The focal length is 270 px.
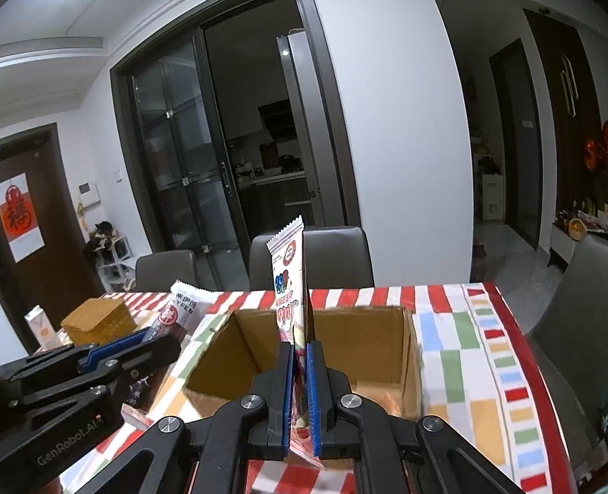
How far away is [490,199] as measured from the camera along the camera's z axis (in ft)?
9.112

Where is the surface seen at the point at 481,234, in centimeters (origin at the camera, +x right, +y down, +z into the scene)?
(198.8, -19.5, 255.7)

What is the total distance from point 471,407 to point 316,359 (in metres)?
0.341

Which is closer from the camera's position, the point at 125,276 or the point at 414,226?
the point at 414,226

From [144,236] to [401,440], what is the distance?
7.354 ft

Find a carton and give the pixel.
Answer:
[40, 329]

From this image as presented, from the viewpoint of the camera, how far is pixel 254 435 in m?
0.061

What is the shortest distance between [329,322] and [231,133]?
387.0 cm

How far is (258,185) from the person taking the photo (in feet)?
11.908

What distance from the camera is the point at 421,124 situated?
1.097 m

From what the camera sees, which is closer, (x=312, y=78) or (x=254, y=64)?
(x=312, y=78)

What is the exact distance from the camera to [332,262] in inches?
30.30

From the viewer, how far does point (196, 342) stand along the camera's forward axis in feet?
1.806

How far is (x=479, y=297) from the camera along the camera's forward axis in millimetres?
503

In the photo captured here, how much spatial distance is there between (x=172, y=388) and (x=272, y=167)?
12.228ft

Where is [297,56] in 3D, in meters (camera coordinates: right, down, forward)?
(-0.030, -1.119, 1.278)

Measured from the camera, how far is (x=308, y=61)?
4.075 feet

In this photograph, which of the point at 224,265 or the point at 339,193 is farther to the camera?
the point at 224,265
